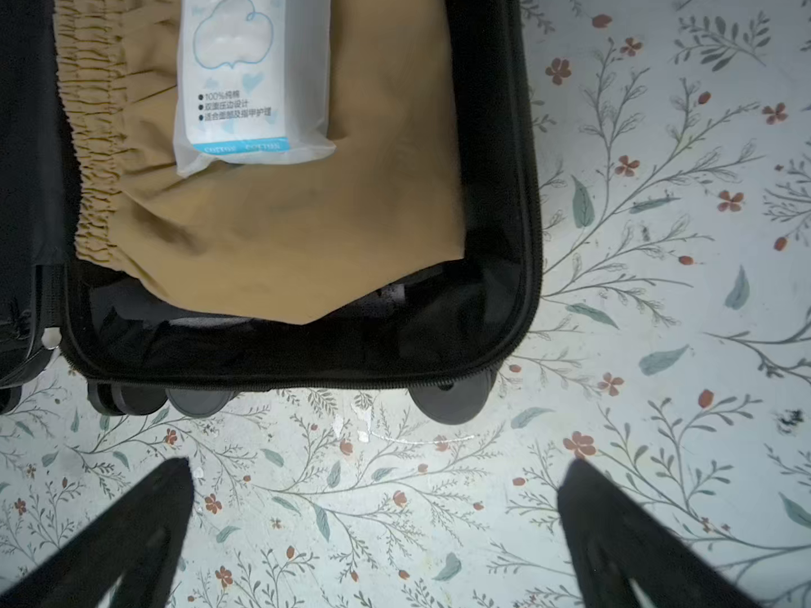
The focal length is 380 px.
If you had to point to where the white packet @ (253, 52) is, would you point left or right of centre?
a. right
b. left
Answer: b
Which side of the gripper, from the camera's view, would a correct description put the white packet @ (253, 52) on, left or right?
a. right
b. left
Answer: b
